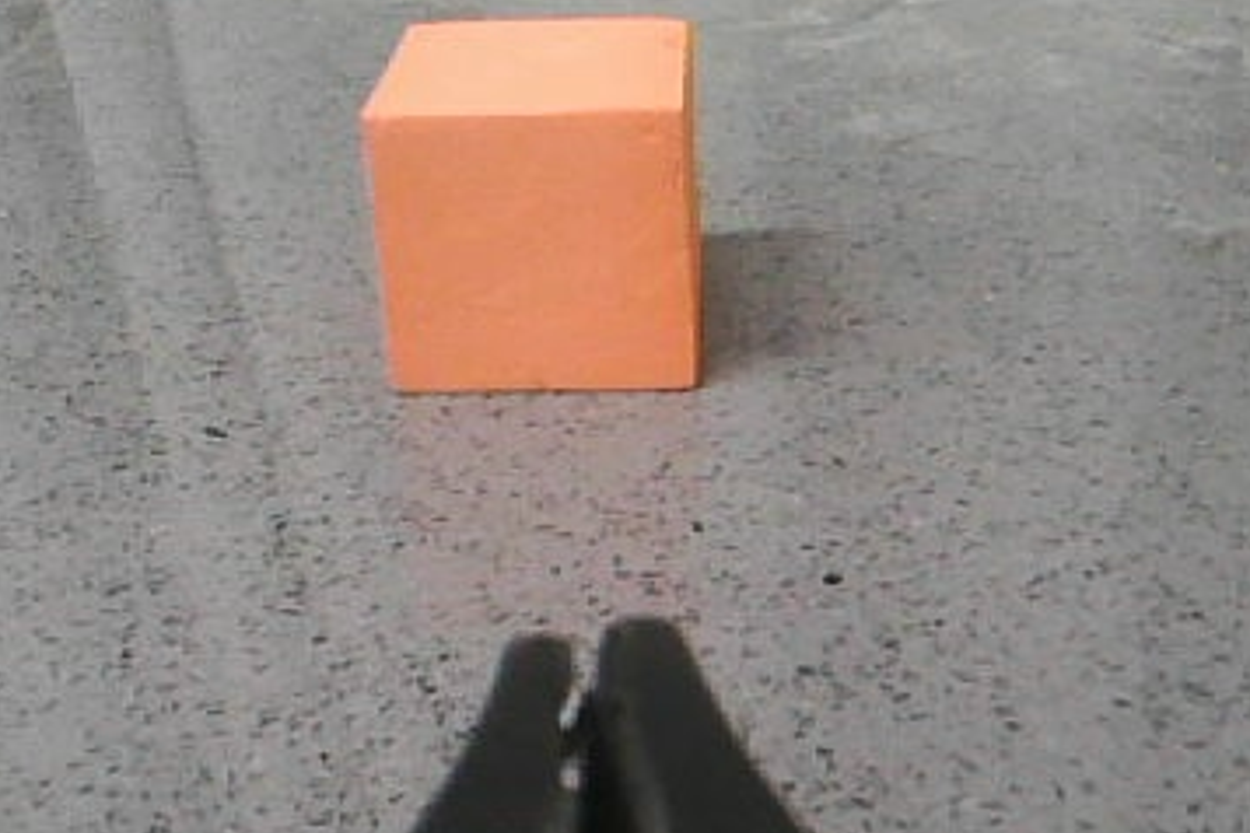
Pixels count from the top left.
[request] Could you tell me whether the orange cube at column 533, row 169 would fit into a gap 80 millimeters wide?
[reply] Yes.
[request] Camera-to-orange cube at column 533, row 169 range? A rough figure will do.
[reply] 322 millimeters.
